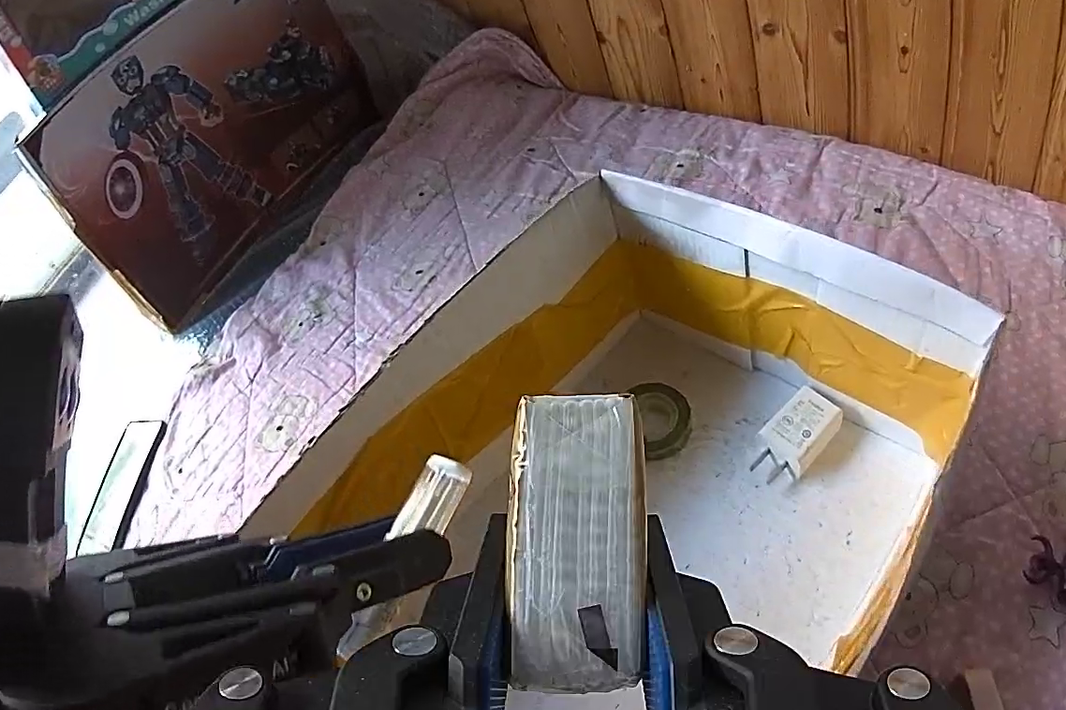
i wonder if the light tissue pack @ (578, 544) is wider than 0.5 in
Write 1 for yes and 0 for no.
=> 1
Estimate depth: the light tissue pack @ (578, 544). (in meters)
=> 0.09 m
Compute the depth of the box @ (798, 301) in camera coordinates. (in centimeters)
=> 27 cm
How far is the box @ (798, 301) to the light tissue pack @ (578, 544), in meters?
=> 0.22 m
